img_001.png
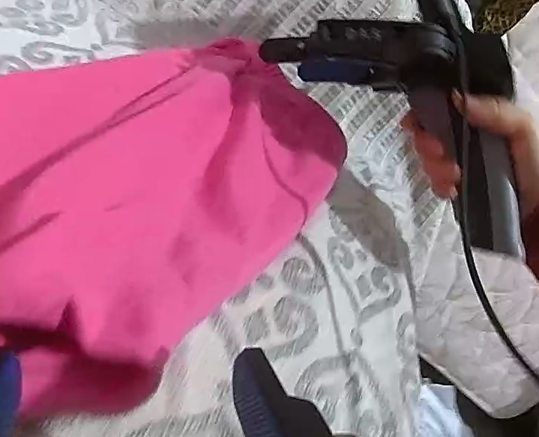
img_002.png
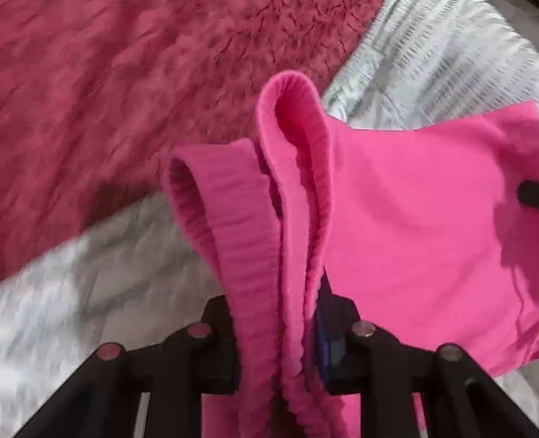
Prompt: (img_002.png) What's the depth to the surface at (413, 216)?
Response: About 180 mm.

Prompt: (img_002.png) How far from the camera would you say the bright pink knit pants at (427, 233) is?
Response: It's 177 mm away.

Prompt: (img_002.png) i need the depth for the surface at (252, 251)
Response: The depth is 91 mm.

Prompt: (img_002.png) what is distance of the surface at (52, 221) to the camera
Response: It's 208 mm away.

